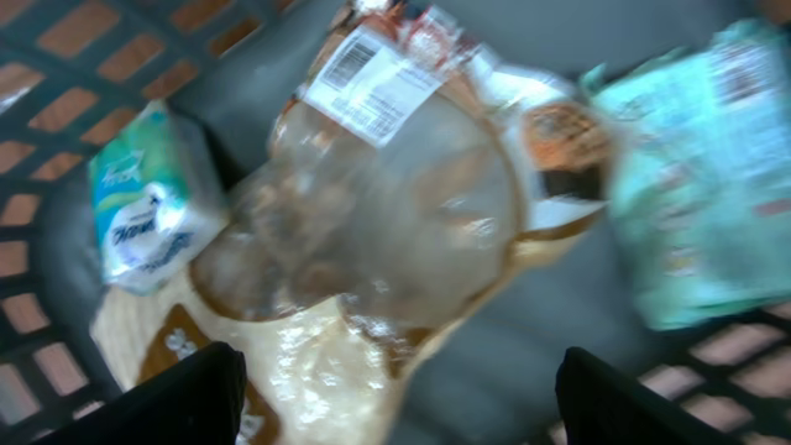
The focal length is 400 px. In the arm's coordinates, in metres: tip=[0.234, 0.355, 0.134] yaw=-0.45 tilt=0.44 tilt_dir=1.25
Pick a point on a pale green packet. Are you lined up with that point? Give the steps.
Pale green packet: at (701, 186)
Where the gripper would land: (402, 314)
Error right in the image ≈ 0.123 m
Error up in the image ≈ 0.048 m
Image right, in the arm's axes = (cos(yaw), sin(yaw)) = (cos(-0.45), sin(-0.45)) = (0.900, -0.435)
Image up, in the arm's axes = (-sin(yaw), cos(yaw)) = (0.435, 0.900)
Move = error right × image right + error up × image up = 0.123 × (0.900, -0.435) + 0.048 × (0.435, 0.900) = (0.132, -0.010) m
Goal = tip + move = (0.234, 0.355) + (0.132, -0.010) = (0.366, 0.345) m
Distance to move = √(0.132² + (-0.010)²) = 0.132 m
Lined up (within 0.02 m)? 0.132 ≥ 0.02, so no
